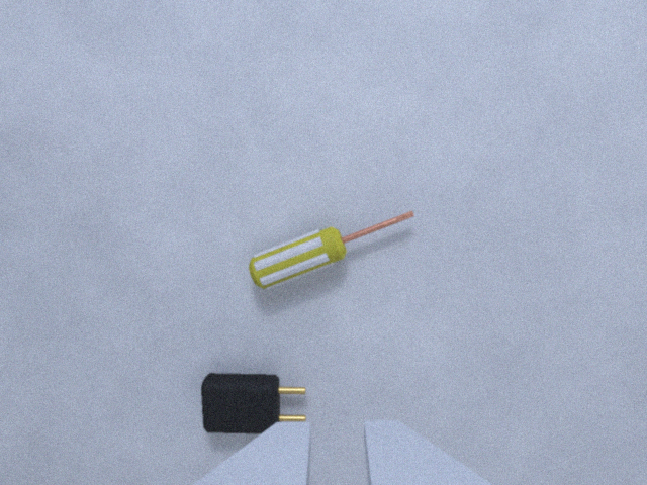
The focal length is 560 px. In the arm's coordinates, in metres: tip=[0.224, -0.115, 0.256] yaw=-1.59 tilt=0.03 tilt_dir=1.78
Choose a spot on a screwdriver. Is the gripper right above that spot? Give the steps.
Screwdriver: at (306, 254)
Where the gripper would land: (343, 227)
Gap right in the picture: about -0.021 m
Gap up in the picture: about -0.011 m
Picture right, in the arm's axes = (cos(yaw), sin(yaw)) = (cos(-1.59), sin(-1.59)) = (-0.019, -1.000)
Picture up, in the arm's axes = (-sin(yaw), cos(yaw)) = (1.000, -0.019)
Move = gap right * picture right + gap up * picture up = -0.021 * (-0.019, -1.000) + (-0.011) * (1.000, -0.019) = (-0.011, 0.021) m
Target = tip + move = (0.224, -0.115) + (-0.011, 0.021) = (0.213, -0.094) m
Length of the move = sqrt((-0.011)^2 + 0.021^2) = 0.024 m
Lined up (within 0.02 m)? 0.024 >= 0.02, so no
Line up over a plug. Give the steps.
Plug: at (244, 402)
Where the gripper would land: (343, 227)
Gap right in the picture: about -0.062 m
Gap up in the picture: about -0.102 m
Picture right, in the arm's axes = (cos(yaw), sin(yaw)) = (cos(-1.59), sin(-1.59)) = (-0.019, -1.000)
Picture up, in the arm's axes = (-sin(yaw), cos(yaw)) = (1.000, -0.019)
Move = gap right * picture right + gap up * picture up = -0.062 * (-0.019, -1.000) + (-0.102) * (1.000, -0.019) = (-0.101, 0.064) m
Target = tip + move = (0.224, -0.115) + (-0.101, 0.064) = (0.123, -0.051) m
Length of the move = sqrt((-0.101)^2 + 0.064^2) = 0.120 m
Lined up already (within 0.02 m)? 0.120 >= 0.02, so no
